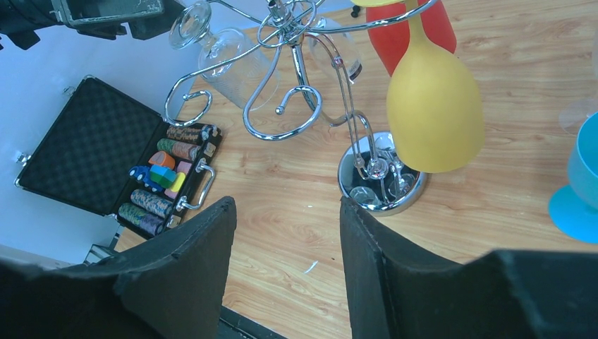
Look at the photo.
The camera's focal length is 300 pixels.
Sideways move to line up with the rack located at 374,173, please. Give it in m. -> Maybe 0.130m to the right.
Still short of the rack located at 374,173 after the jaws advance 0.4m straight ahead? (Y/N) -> N
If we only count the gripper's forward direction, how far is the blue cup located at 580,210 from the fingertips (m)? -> About 0.109m along the axis.
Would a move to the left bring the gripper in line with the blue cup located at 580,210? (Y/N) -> N
